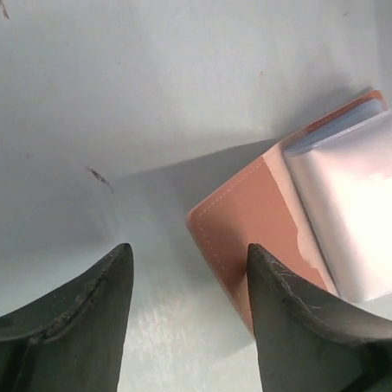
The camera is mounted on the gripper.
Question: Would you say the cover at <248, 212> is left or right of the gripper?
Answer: Confirmed: right.

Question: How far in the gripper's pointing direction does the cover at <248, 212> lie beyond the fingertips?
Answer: Around 1.2 in to go.

